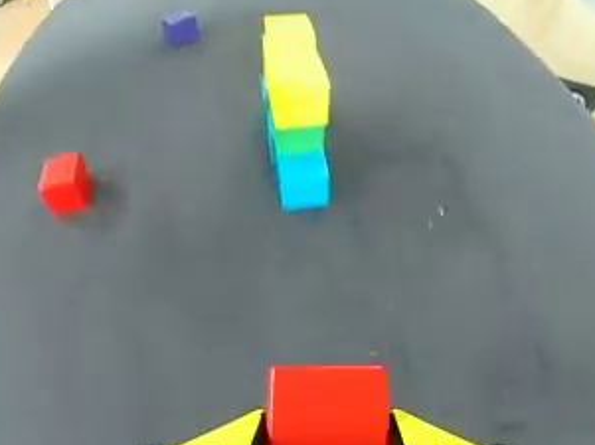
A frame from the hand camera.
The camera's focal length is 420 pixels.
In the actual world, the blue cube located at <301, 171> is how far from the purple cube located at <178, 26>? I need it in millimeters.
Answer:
My estimate is 275 millimeters.
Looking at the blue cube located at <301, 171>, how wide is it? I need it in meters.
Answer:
My estimate is 0.031 meters.
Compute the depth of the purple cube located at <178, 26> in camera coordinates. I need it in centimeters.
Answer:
Depth: 37.1 centimeters.
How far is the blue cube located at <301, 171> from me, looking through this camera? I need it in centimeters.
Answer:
25.2 centimeters or so.
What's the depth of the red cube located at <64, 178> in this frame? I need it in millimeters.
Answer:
Roughly 236 millimeters from the viewpoint.
